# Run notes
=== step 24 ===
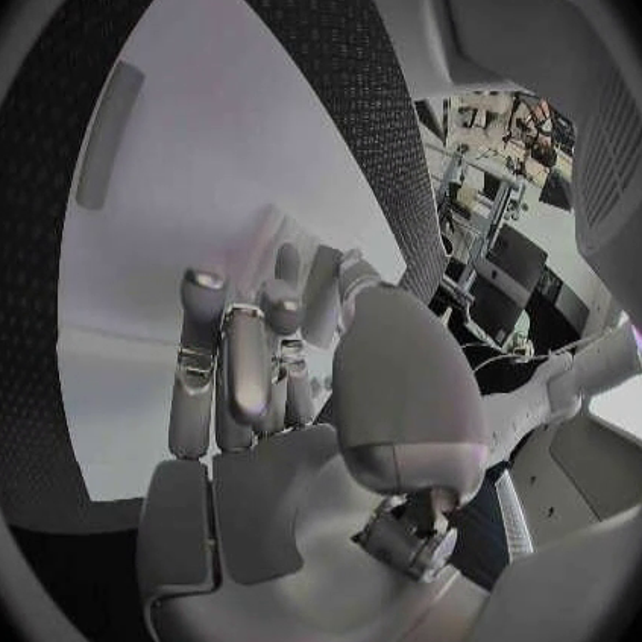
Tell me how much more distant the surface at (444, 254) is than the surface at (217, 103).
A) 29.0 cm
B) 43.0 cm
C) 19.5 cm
B
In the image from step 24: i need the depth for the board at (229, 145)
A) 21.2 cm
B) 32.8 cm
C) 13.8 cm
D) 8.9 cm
D
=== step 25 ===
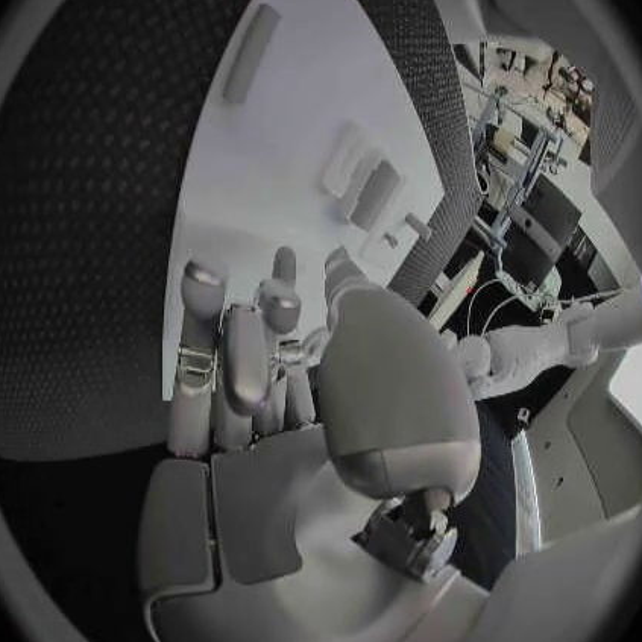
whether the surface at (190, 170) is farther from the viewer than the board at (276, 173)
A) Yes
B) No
B
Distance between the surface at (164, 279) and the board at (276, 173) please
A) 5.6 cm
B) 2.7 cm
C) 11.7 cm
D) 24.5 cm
C
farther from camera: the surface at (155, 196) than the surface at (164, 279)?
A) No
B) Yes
A
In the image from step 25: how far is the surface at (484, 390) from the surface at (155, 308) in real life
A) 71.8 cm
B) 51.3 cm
B
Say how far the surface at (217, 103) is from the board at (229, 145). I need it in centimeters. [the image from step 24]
2.0 cm.
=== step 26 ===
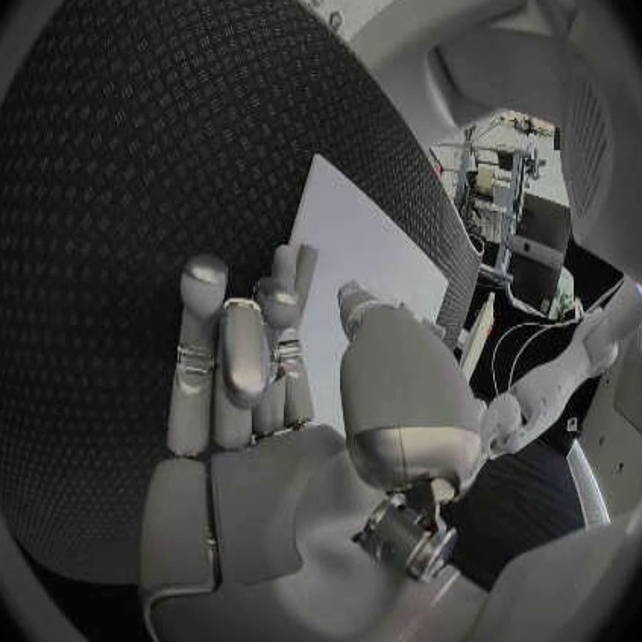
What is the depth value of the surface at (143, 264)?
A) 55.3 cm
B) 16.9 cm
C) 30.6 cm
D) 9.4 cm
D
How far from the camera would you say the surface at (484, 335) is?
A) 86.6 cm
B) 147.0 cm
B
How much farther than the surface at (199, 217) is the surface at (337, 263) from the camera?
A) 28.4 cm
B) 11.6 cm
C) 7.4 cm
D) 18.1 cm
C
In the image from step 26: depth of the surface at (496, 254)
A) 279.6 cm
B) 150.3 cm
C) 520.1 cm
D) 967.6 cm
B
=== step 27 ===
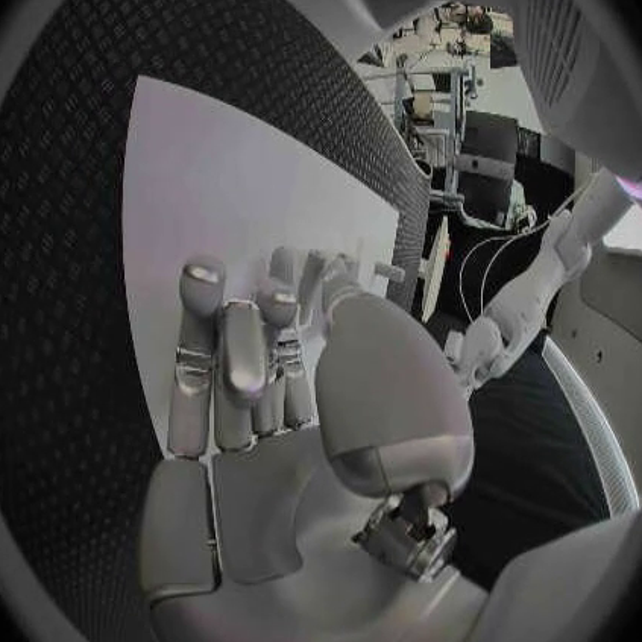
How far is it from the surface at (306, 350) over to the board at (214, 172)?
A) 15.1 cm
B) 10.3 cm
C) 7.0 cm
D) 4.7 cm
A
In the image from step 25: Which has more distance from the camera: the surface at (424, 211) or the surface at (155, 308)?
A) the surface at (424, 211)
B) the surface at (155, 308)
A
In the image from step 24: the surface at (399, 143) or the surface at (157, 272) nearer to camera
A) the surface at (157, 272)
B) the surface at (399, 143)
A
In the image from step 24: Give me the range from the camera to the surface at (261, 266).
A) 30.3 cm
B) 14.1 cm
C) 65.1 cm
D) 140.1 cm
B
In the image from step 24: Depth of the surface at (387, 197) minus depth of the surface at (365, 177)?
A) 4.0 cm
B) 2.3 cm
A
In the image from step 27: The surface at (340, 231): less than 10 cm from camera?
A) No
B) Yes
A
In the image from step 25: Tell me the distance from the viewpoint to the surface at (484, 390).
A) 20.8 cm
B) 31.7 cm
B
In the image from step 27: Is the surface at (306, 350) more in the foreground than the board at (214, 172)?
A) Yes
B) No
B
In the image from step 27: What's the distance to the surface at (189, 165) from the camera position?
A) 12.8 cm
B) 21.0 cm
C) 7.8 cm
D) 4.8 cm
C
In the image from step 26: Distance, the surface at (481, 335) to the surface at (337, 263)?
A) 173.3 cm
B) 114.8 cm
A
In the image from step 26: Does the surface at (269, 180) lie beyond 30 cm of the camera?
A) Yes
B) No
B
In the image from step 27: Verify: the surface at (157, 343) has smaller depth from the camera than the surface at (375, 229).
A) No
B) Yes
B
